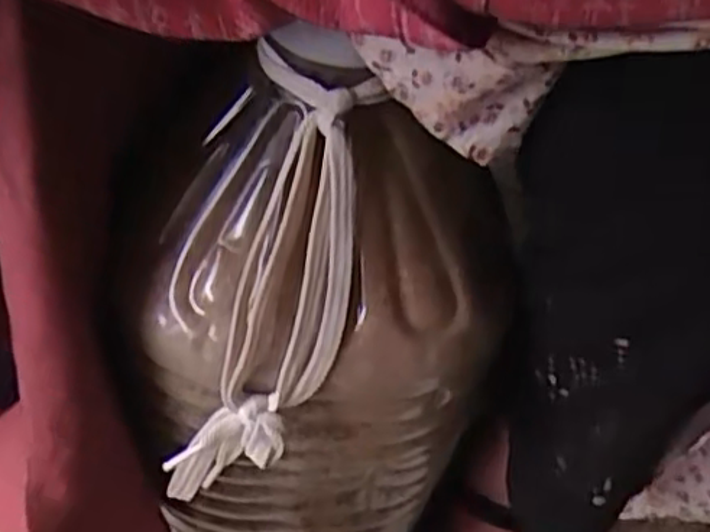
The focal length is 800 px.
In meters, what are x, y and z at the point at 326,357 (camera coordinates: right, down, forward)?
(-0.012, 0.037, 0.324)

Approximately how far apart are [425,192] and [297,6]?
0.117 metres

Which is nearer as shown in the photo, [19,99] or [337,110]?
[19,99]

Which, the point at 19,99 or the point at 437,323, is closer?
the point at 19,99

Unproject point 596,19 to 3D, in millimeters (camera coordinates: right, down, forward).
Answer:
(63, -64, 211)

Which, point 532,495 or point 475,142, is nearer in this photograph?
point 475,142

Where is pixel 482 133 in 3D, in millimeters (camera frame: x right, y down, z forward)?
(47, -49, 301)

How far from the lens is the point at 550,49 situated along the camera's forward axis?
25.3 centimetres

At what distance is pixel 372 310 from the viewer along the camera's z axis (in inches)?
12.93

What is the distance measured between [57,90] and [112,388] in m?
0.139

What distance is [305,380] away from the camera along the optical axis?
0.326m

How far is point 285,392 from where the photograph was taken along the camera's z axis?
1.067 feet

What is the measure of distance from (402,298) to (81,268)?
13.2cm

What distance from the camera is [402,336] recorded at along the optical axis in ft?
1.087

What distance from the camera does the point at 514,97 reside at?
0.292 m

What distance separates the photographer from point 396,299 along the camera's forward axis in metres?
0.330

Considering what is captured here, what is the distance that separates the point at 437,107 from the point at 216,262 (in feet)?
0.364

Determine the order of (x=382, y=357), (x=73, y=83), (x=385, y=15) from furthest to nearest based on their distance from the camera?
(x=382, y=357) → (x=73, y=83) → (x=385, y=15)

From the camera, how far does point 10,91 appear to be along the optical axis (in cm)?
26.6

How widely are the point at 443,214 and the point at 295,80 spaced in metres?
0.085

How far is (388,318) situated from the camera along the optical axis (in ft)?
1.080

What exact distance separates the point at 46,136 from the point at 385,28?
12.9cm

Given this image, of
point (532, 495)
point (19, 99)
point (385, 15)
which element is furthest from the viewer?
point (532, 495)
